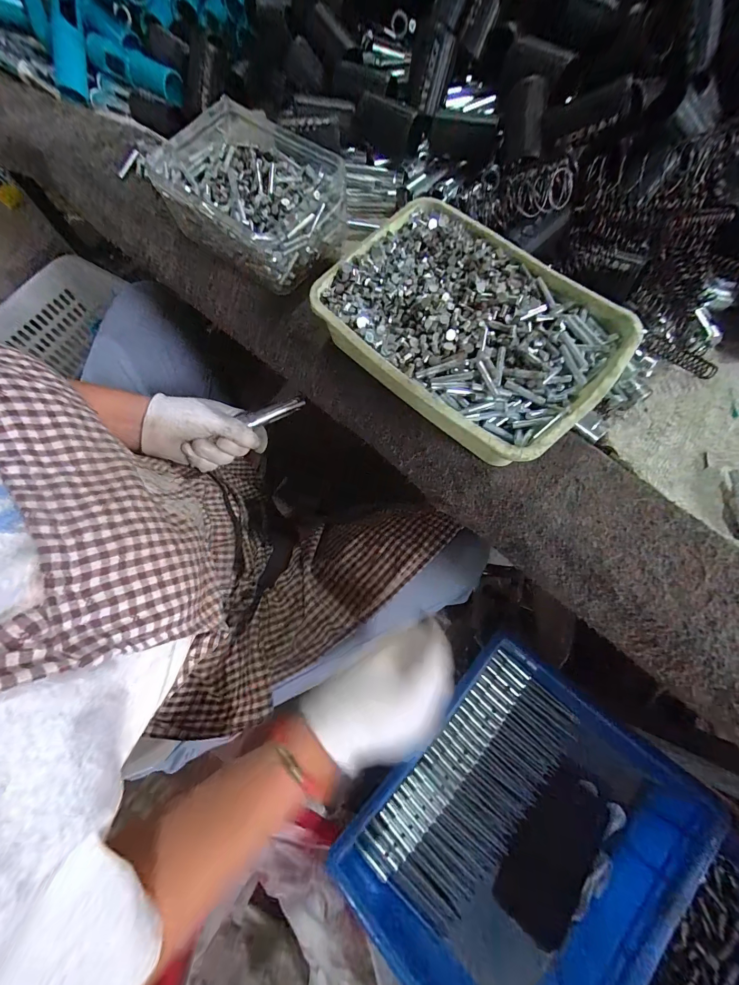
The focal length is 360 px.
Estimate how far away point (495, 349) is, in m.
0.239
